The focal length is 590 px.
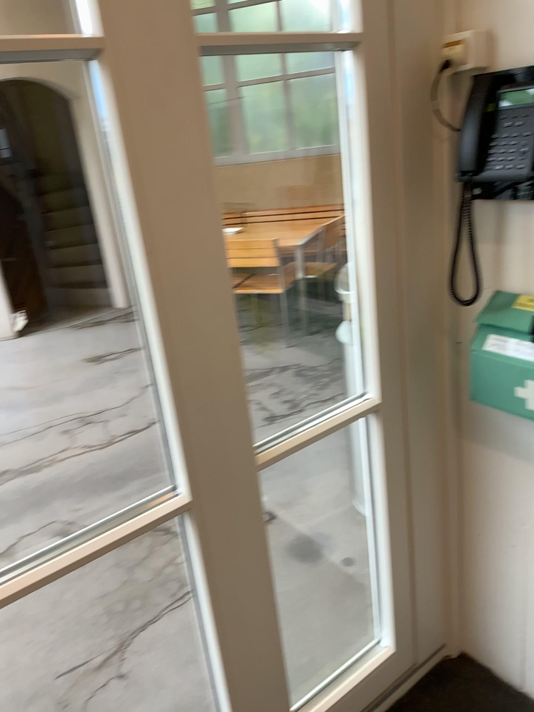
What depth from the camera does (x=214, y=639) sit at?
49.4 inches

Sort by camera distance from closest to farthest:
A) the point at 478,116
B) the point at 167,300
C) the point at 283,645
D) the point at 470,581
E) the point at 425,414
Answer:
the point at 167,300, the point at 478,116, the point at 425,414, the point at 470,581, the point at 283,645

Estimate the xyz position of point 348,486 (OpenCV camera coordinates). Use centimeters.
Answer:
(28, 48, 203)

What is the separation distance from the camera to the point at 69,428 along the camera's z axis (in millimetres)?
3551

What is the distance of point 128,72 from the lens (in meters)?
0.88

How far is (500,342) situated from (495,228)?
251 millimetres

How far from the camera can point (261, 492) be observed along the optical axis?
2.51 meters

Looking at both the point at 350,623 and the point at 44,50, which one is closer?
the point at 44,50

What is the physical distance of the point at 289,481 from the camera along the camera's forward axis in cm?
237

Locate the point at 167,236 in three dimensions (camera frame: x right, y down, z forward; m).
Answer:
(-0.16, -0.18, 0.98)

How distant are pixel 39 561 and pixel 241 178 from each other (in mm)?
1438

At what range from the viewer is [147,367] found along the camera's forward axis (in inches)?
120

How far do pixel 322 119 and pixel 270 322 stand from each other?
0.76m

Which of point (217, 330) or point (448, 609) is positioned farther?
point (448, 609)

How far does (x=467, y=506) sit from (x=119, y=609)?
1.31 meters

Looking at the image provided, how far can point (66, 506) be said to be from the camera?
2.82 metres

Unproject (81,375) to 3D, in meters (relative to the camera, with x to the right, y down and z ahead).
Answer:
(-1.34, 0.20, 4.28)

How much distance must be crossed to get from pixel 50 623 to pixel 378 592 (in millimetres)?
1205

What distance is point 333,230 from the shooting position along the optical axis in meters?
1.66

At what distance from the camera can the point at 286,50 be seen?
1061 millimetres

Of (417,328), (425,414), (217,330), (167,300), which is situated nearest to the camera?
(167,300)

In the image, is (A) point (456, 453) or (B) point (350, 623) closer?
(A) point (456, 453)

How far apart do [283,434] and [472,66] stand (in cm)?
85
